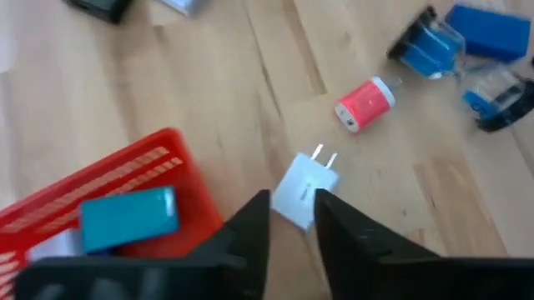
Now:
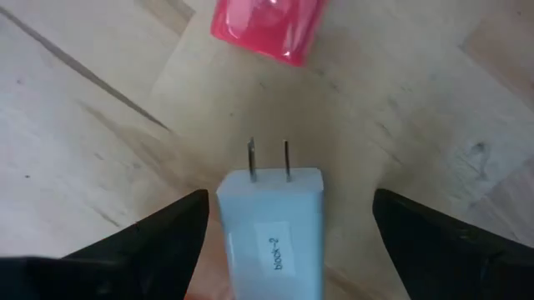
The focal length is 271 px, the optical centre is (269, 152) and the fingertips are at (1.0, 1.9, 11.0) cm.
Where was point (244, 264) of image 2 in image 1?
[287, 187]
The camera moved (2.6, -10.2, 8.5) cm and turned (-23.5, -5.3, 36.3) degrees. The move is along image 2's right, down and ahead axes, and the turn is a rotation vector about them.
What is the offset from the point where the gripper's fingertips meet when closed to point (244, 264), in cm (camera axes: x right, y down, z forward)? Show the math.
Same point in image 1: (287, 187)
Lens distortion: small
Corrected for the turn = (287, 187) rotated by (23.5, 5.3, -36.3) degrees = (295, 54)
Parallax in y = 54 - 264 = -210 px
Pixels from centre = 54 - 152 = -98 px
Depth = (focal length · move down - pixels from centre · move ahead) / parallax = (271 · (-10.2) - (-98) · 8.5) / (-210) = (-2764.2 - (-833)) / (-210) = -1931.2 / (-210) = 9.2 cm
Right of the camera = (x - centre x) · depth / focal length = (244 - 269) · 9.2 / 271 = -0.8 cm
Down from the camera = (y - centre y) · depth / focal length = (264 - 152) · 9.2 / 271 = 3.8 cm
From the fingertips = (right, down, depth) - fingertips = (-0.8, 3.8, 9.2) - (1.0, 1.9, 11.0) = (-1.8, 1.9, -1.8) cm
Between the fingers? maybe
